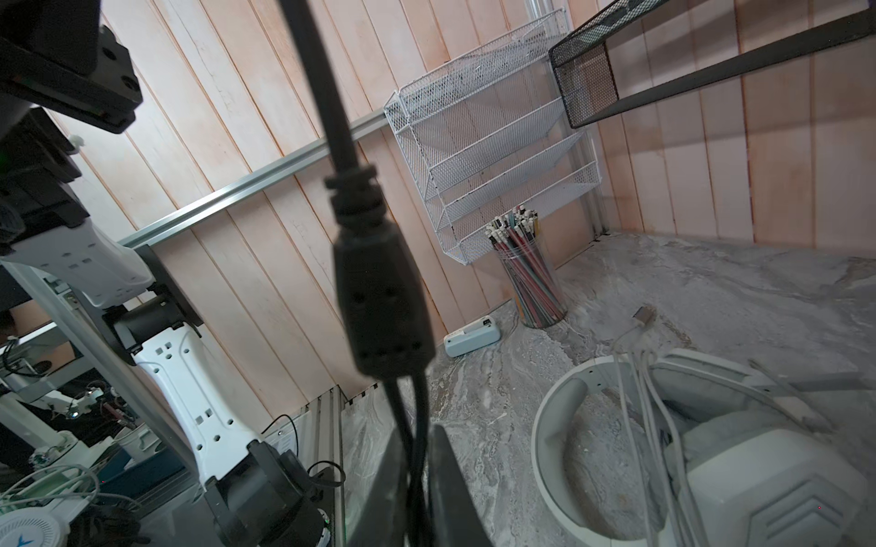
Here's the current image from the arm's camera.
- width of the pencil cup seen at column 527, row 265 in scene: 7.2 cm
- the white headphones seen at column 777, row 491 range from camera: 17.4 cm
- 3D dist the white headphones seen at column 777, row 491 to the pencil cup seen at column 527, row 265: 35.4 cm
